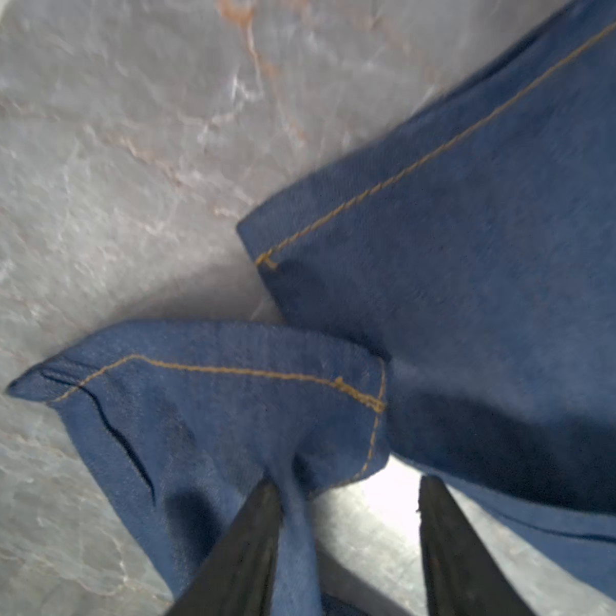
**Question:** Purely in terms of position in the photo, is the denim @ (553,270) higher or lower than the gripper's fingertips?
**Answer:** Higher

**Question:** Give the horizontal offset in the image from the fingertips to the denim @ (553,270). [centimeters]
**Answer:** 7.3cm right

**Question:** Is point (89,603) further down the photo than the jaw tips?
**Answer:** Yes

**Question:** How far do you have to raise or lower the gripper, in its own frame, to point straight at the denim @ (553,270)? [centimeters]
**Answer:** 4.5cm up

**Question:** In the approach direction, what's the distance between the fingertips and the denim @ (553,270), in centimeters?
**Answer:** Around 4.6cm

